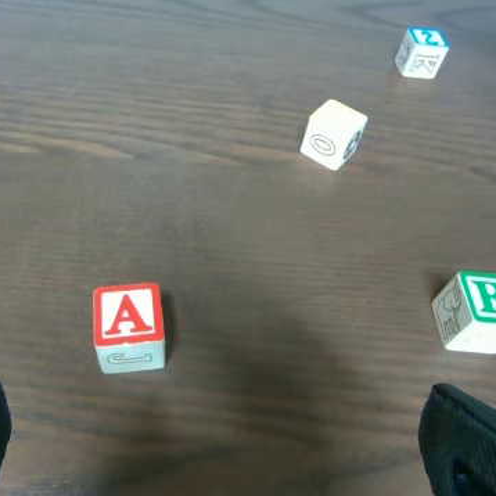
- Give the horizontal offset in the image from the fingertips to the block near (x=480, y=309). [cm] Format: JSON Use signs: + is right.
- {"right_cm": 12.9}
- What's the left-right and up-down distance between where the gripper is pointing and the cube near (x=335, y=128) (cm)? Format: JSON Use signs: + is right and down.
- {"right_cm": 8.0, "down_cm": -1.4}
